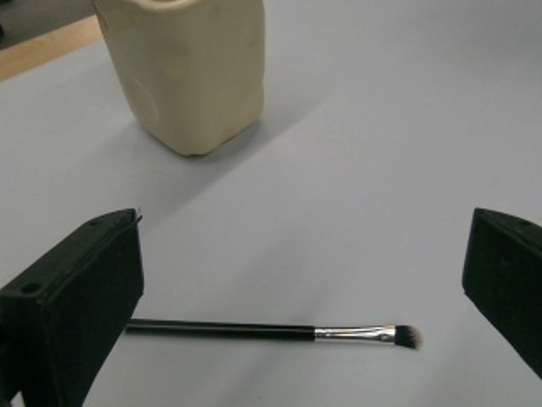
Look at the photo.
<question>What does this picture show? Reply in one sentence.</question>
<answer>A thin black-handled brush lies on a pale grey surface between two dark gripper fingers, with a cream-colored cup-like container behind it.</answer>
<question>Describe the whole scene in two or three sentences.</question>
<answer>Two dark gripper fingers reach in from the left and right over a smooth, pale grey surface. A slim brush with a black handle, a silver metal collar and dark bristles lies across the lower part of the view, with its handle end meeting the left finger. A cream-colored, cup-like container stands at the upper left, near a strip of light wood-colored material in the corner.</answer>
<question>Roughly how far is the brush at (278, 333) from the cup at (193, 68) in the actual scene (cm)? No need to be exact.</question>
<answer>roughly 15 cm</answer>
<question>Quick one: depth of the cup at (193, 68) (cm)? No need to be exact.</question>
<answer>roughly 20 cm</answer>
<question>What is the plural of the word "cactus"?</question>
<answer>Cacti or cactuses</answer>
